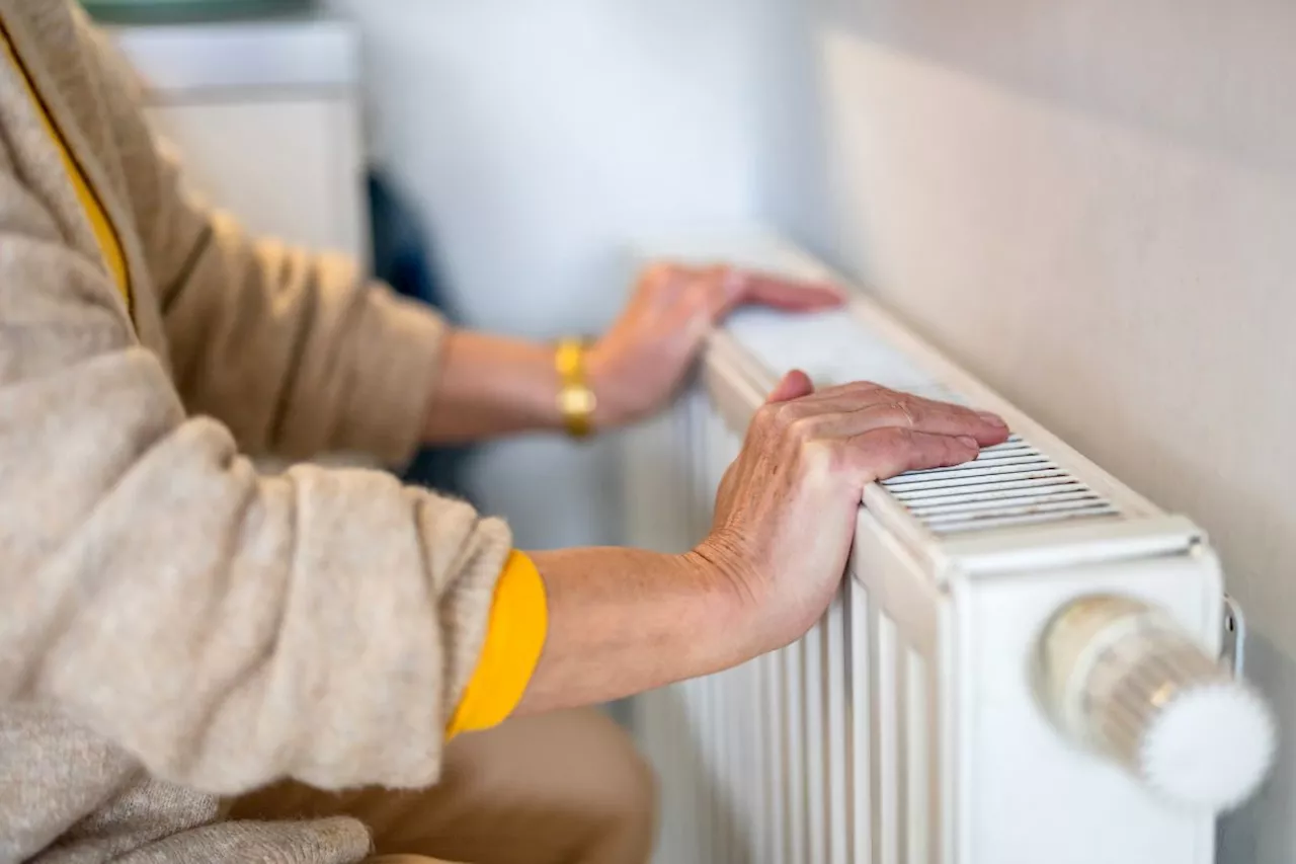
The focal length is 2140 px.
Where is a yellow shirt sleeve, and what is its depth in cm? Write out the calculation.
Position in the image: (505, 649)
Edge pixels: (475, 730), (535, 564)
Size in pixels = √((535 - 475)² + (730 - 564)²) = 177 px
True size ≈ 8.3 cm
Depth = focal length × true size / size in pixels = 2140 × 8.3 / 177 = 100.4 cm
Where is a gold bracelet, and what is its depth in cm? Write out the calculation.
Position in the image: (574, 388)
Edge pixels: (568, 338), (581, 438)
Size in pixels = √((581 - 568)² + (438 - 338)²) = 101 px
True size ≈ 6.4 cm
Depth = focal length × true size / size in pixels = 2140 × 6.4 / 101 = 135.6 cm
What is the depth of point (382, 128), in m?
1.58
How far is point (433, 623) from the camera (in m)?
0.98
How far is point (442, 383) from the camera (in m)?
1.39
